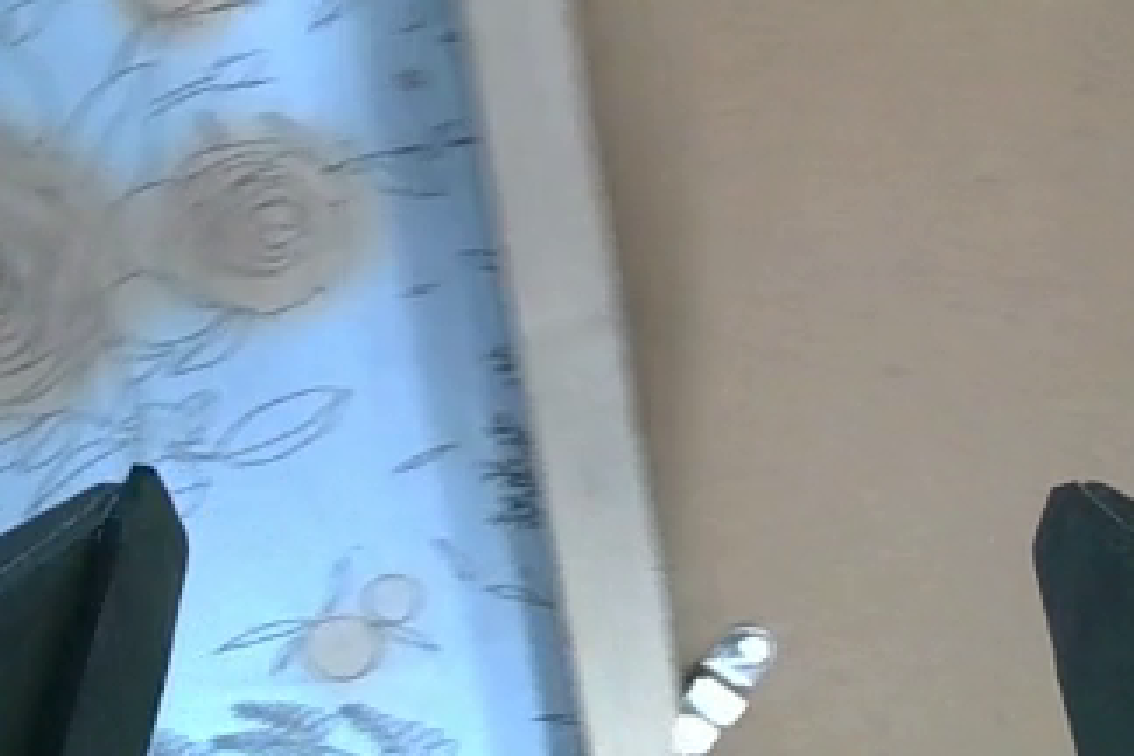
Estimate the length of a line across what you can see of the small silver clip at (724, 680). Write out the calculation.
Real size ≈ 2.3 cm
Edge pixels: (682, 755), (755, 627)
Size in the image = √((755 - 682)² + (755 - 627)²) = 147 px
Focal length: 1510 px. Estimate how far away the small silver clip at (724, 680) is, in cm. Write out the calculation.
Distance = focal length × real size / size in the image = 1510 × 2.3 / 147 = 23.6 cm
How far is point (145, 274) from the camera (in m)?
0.221
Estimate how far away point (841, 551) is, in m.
0.243
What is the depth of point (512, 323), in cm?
22.7
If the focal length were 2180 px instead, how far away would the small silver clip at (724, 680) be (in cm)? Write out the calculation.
Distance = focal length × real size / size in the image = 2180 × 2.3 / 147 = 34.1 cm
